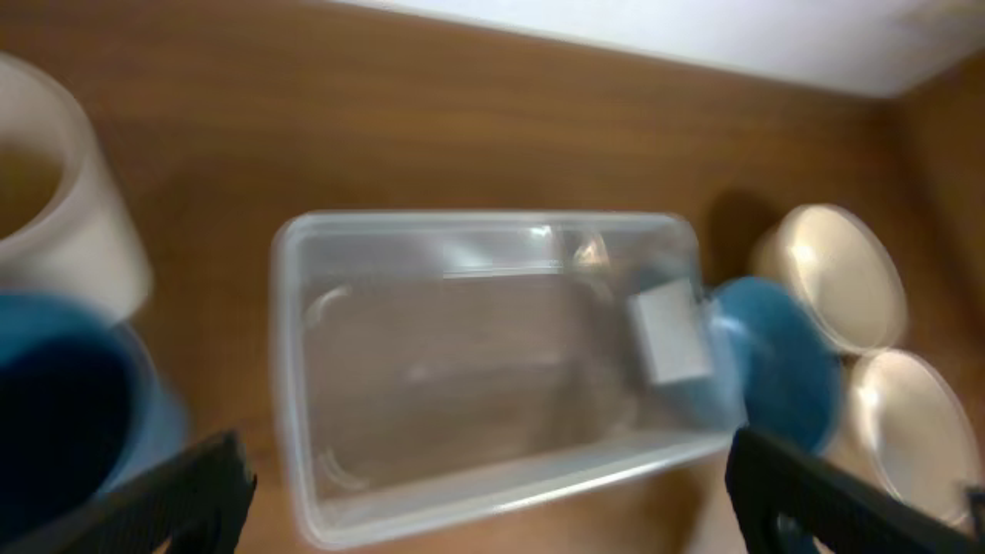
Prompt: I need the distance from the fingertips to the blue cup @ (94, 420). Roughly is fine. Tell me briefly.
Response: 322 millimeters, roughly.

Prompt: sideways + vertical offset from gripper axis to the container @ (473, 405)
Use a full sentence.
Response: It's 16 millimeters to the left and 196 millimeters down in the gripper's frame.

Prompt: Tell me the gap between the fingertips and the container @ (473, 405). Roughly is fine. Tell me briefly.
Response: I estimate 313 millimeters.

